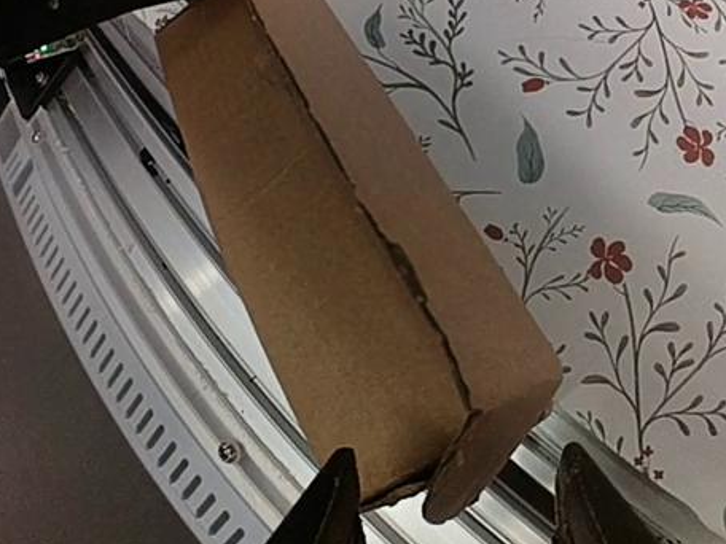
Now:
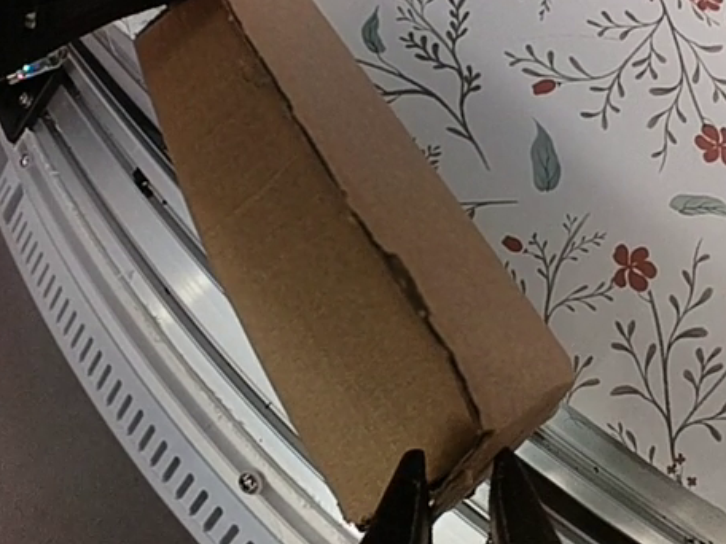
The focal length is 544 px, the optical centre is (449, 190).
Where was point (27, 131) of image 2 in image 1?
[41, 109]
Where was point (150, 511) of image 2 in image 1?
[134, 480]
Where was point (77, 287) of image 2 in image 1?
[79, 258]
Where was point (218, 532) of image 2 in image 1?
[196, 500]
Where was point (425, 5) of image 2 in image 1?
[426, 5]
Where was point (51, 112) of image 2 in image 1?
[65, 92]
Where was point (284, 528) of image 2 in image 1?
[258, 498]
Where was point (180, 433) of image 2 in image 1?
[166, 401]
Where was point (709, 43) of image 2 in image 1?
[695, 50]
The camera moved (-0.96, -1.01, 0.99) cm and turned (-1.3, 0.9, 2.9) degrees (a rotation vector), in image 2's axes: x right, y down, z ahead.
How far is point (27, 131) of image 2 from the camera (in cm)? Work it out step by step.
Same point in image 1: (41, 109)
Lens distortion: too large to triangulate
Depth ~ 31.2 cm
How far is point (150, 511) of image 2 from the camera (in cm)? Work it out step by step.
Same point in image 1: (134, 480)
Lens distortion: too large to triangulate
Depth ~ 21.7 cm
